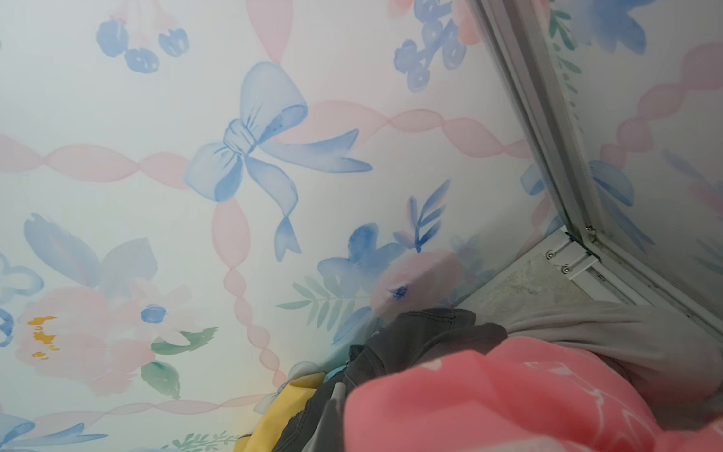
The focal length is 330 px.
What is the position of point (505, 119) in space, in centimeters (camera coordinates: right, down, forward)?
(16.3, -11.3, 38.1)

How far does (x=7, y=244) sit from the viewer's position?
30.5 cm

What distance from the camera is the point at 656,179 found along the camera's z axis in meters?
0.306

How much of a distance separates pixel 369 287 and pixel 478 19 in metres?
0.321

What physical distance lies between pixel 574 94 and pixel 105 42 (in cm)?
40.8

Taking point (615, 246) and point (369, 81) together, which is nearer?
point (369, 81)

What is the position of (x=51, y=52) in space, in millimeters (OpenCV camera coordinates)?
(-238, -125, 242)

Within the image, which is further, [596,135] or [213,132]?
[596,135]

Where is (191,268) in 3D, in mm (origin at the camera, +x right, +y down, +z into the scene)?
(-201, 47, 376)

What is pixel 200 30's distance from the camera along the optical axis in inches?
10.27

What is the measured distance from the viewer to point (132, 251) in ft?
1.131

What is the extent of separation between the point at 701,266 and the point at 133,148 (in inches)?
21.93

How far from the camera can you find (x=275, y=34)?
0.909 feet

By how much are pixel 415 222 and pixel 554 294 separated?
0.736 feet

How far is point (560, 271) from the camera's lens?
18.81 inches

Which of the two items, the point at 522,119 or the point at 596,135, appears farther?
the point at 522,119

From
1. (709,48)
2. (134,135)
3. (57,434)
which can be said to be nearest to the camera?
(709,48)

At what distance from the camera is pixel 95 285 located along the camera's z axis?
13.94 inches

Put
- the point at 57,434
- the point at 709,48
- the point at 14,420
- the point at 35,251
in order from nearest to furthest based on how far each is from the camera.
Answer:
the point at 709,48
the point at 35,251
the point at 14,420
the point at 57,434

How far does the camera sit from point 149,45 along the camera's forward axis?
0.257 meters

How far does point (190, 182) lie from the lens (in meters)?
0.323

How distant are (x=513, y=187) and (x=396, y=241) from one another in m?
0.167

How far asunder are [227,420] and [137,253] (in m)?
0.347
